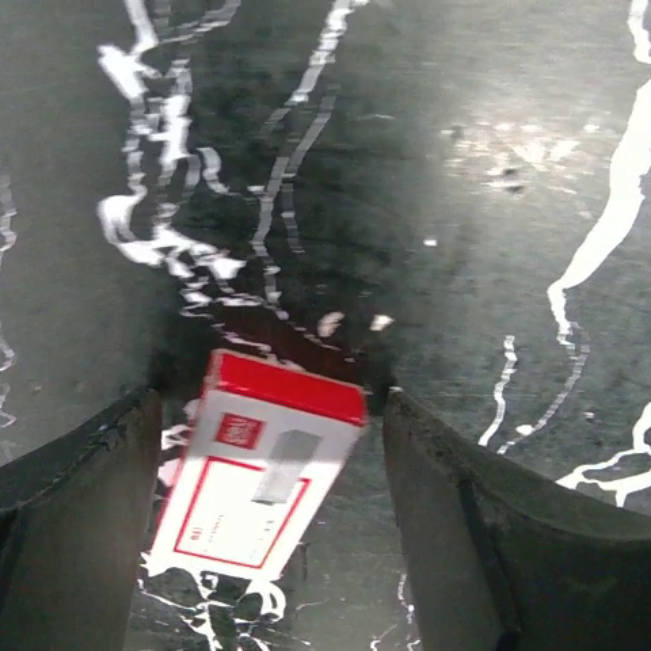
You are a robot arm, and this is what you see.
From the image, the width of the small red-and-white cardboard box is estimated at 4 cm.
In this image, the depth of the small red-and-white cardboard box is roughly 13 cm.
